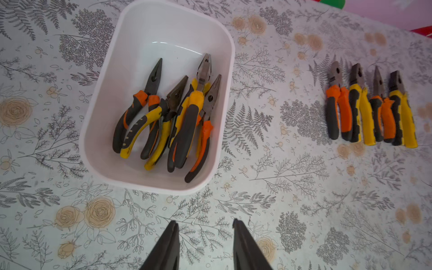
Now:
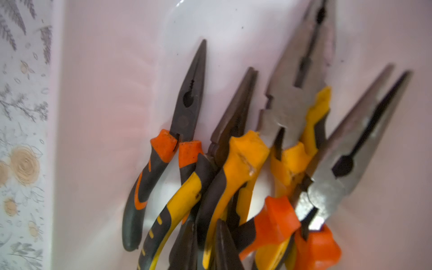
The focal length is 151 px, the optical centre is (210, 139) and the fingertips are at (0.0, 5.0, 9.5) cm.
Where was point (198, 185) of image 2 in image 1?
[161, 110]
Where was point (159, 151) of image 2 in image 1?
[138, 98]
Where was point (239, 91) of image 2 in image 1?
[182, 81]
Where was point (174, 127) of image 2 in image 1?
[146, 89]
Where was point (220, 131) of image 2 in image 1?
[171, 93]
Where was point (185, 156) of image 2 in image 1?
[152, 100]
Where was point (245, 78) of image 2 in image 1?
[184, 77]
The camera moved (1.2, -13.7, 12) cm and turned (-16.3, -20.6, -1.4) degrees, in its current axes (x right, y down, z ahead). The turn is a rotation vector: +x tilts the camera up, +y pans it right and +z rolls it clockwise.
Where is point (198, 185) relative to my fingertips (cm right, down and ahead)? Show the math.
Match in image 1: (161, 110)
Lens distortion: small, but non-square pixels can throw off triangulation
Estimated depth ≈ 8.9 cm
Right of the camera ≈ -0.7 cm
Down from the camera ≈ 2.5 cm
From the fingertips = (right, down, depth) - fingertips = (-0.7, 2.5, 8.9) - (0.0, 5.0, 9.5) = (-0.7, -2.5, -0.6) cm
Between the fingers? no
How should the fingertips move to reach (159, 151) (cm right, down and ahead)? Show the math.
Match in image 1: (138, 98)
Lens distortion: small
Without the rotation = (138, 98) rotated by (16.3, 20.6, 1.4) degrees = (194, 52)
Shift in y = 52 - 151 = -99 px
Pixels from centre = 52 - 139 = -87 px
Depth = (focal length * move down - pixels from centre * move ahead) / shift = (151 * (-13.7) - (-87) * 12) / (-99) = (-2068.7 - (-1044)) / (-99) = -1024.7 / (-99) = 10.4 cm
Right of the camera = (x - centre x) * depth / focal length = (159 - 210) * 10.4 / 151 = -3.5 cm
Down from the camera = (y - centre y) * depth / focal length = (151 - 139) * 10.4 / 151 = 0.8 cm
From the fingertips = (right, down, depth) - fingertips = (-3.5, 0.8, 10.4) - (0.0, 5.0, 9.5) = (-3.5, -4.2, 0.9) cm
Between the fingers? no
